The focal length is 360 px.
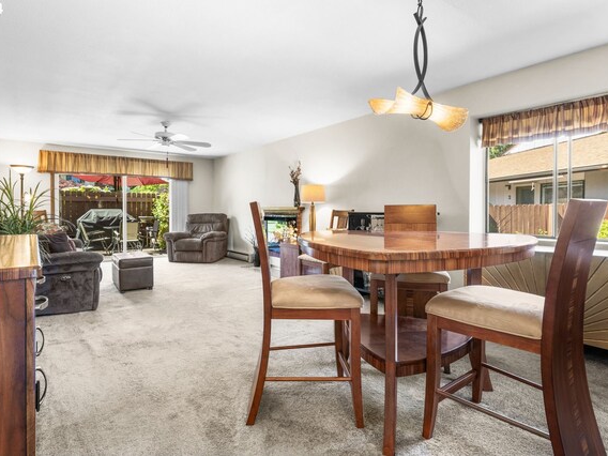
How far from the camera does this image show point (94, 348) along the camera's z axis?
2.63m

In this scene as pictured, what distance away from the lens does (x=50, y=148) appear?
21.1ft

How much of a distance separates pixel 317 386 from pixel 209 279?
11.7 ft

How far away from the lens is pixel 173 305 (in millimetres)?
3846

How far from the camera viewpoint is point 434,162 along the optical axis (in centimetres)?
392

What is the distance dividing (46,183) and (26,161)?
1.55ft

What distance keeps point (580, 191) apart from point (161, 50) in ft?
12.1

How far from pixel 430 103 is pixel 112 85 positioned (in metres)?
3.12

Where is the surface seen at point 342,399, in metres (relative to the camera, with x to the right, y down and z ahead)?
(0.20, 0.91, 1.91)

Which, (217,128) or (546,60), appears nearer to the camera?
(546,60)

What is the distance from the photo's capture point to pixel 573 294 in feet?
4.51

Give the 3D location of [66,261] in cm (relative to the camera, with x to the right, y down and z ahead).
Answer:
(-230, 33, 345)

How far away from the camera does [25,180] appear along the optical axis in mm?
6206

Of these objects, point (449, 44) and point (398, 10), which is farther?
point (449, 44)

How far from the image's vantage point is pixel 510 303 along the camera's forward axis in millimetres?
1460

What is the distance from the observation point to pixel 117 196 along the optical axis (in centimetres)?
754

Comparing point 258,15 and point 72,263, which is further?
point 72,263

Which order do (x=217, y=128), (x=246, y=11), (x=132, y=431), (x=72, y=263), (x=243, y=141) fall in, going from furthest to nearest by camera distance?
(x=243, y=141)
(x=217, y=128)
(x=72, y=263)
(x=246, y=11)
(x=132, y=431)

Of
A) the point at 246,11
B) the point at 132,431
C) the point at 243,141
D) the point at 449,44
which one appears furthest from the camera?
the point at 243,141

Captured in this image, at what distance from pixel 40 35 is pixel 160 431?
277 centimetres

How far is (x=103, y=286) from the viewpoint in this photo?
481 centimetres

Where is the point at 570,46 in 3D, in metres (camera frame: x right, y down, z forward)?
(2.03, -1.38, 2.80)

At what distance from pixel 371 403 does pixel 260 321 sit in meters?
1.61
